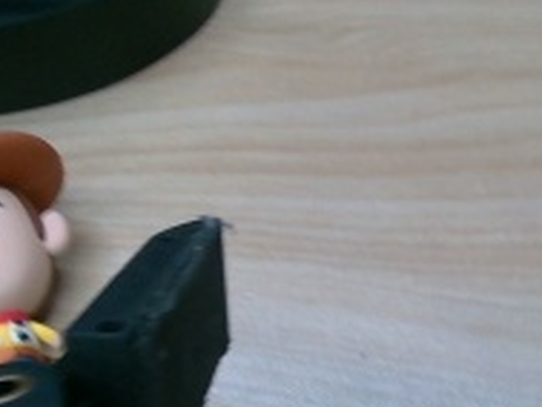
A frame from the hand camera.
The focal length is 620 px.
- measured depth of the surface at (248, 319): 14.7 cm.
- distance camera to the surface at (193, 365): 8.5 cm.
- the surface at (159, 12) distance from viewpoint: 21.8 cm.
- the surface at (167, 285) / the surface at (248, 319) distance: 6.8 cm.
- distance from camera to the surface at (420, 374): 13.1 cm.
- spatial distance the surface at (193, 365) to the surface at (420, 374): 6.4 cm.
